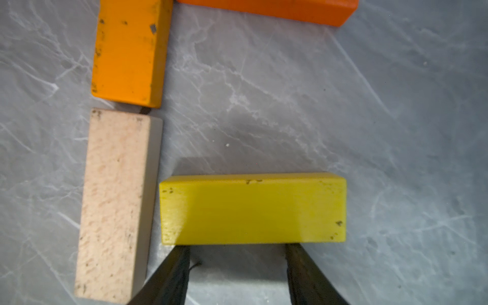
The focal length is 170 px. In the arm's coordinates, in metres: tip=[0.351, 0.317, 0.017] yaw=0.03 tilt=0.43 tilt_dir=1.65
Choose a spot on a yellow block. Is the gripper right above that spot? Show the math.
Yellow block: at (253, 209)
Going straight down, the gripper lands at: (240, 241)
Error right in the image ~ 0.006 m
Error up in the image ~ 0.025 m
Image right, in the arm's axes = (cos(yaw), sin(yaw)) = (cos(0.03), sin(0.03)) = (1.000, 0.030)
Image up, in the arm's axes = (-sin(yaw), cos(yaw)) = (-0.030, 1.000)
Move = error right * image right + error up * image up = 0.006 * (1.000, 0.030) + 0.025 * (-0.030, 1.000) = (0.005, 0.025) m
New position = tip + move = (0.351, 0.317) + (0.005, 0.025) = (0.356, 0.342) m
Distance to move = sqrt(0.005**2 + 0.025**2) = 0.025 m
Lined up (within 0.02 m)? 0.025 >= 0.02, so no
